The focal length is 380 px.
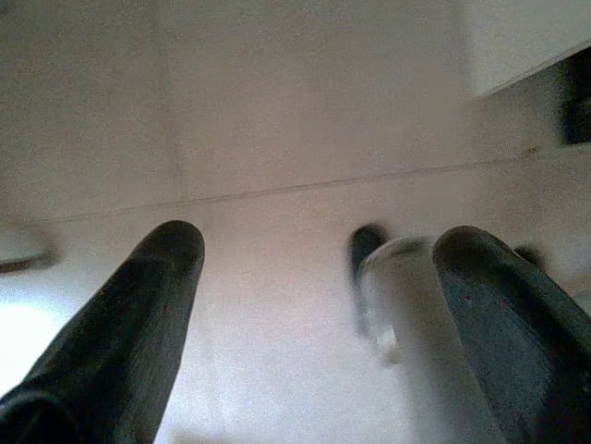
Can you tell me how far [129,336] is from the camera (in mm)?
61

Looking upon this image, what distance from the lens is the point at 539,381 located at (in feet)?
0.21

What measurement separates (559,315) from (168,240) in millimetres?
80

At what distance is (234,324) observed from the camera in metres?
0.62

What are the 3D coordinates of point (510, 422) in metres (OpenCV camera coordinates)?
(0.041, 0.039, 0.073)

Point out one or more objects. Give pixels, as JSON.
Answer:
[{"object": "pale tiled floor", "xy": [277, 111]}]

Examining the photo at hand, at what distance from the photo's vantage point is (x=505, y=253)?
0.08 metres

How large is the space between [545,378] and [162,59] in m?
0.65

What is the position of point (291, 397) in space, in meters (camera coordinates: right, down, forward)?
(-0.012, 0.296, 0.631)

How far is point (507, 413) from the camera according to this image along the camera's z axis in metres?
0.07

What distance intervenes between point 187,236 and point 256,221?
51.2 cm

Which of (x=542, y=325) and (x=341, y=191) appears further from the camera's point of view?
(x=341, y=191)

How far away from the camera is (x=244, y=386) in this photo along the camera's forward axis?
0.63 m

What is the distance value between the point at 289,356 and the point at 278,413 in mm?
101

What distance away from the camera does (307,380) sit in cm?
62.9

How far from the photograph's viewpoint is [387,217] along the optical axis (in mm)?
609

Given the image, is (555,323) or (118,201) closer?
(555,323)
